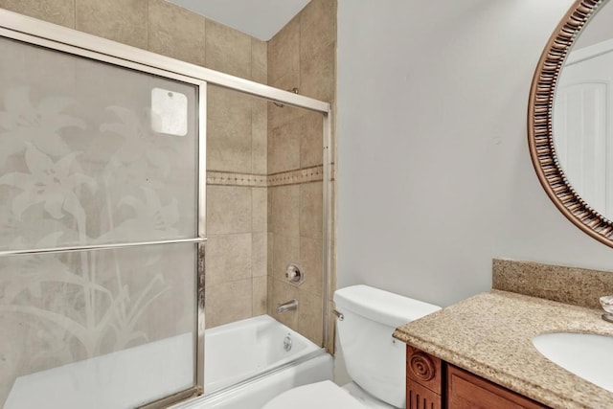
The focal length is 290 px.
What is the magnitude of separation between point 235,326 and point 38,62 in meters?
1.75

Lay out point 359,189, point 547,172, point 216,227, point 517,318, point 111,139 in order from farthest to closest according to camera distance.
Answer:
point 216,227
point 359,189
point 111,139
point 547,172
point 517,318

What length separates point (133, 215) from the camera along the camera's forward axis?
3.73 feet

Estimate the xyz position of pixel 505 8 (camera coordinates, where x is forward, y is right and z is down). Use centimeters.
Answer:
(96, 65, -64)

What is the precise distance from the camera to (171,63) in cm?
116

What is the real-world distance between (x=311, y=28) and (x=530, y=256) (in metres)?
1.68

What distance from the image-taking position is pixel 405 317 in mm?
988

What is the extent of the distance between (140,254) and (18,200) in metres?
0.41

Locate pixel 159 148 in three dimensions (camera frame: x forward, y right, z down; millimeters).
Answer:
(1174, -590, -223)

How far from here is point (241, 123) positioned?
2.14m

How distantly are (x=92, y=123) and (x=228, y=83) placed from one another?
0.56 meters

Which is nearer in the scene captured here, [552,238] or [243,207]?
[552,238]

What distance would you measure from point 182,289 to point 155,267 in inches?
5.8

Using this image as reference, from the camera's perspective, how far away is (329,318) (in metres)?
1.72

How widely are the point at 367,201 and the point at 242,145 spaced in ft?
3.68

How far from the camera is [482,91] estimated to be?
3.34 feet

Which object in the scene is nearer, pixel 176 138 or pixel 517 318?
pixel 517 318

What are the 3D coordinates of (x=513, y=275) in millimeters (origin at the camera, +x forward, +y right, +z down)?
(921, 653, 223)

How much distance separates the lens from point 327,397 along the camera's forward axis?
1.09m

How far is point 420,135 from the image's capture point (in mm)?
1206

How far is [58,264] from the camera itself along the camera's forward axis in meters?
1.04

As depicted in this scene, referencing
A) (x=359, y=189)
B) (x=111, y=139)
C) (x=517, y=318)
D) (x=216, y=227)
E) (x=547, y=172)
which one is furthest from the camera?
(x=216, y=227)

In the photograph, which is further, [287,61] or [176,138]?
[287,61]
